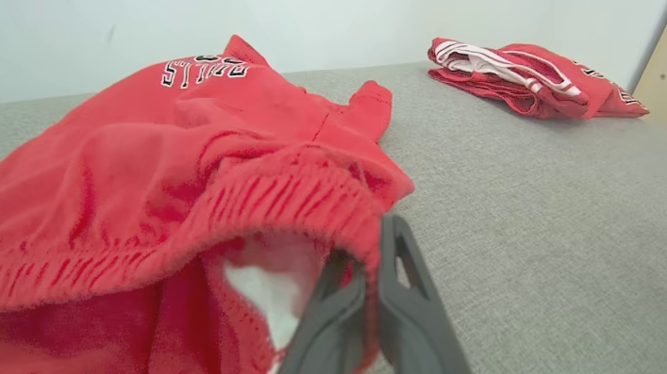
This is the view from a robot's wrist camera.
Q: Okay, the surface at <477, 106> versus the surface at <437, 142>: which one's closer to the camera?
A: surface at <437, 142>
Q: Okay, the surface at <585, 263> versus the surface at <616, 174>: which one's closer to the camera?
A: surface at <585, 263>
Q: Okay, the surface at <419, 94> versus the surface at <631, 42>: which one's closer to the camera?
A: surface at <419, 94>
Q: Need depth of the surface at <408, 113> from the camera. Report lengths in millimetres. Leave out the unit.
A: 375
